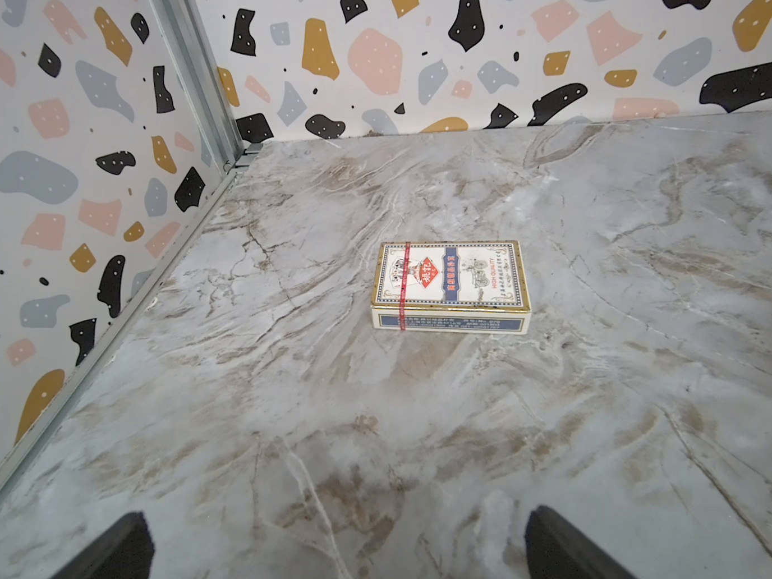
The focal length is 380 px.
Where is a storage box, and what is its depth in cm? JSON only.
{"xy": [443, 285], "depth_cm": 22.4}
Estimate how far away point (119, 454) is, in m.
0.212
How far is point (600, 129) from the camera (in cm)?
34.1
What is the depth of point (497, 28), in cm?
35.5
